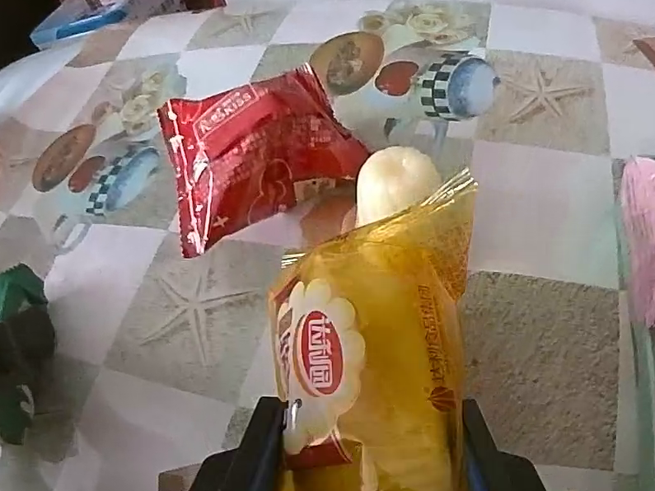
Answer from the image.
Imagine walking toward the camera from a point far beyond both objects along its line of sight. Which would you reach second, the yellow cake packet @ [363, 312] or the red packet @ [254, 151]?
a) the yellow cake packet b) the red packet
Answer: a
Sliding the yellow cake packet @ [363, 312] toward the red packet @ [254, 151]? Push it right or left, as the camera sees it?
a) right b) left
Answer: b
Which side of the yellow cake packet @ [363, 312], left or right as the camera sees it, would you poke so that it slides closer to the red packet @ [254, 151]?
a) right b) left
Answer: a
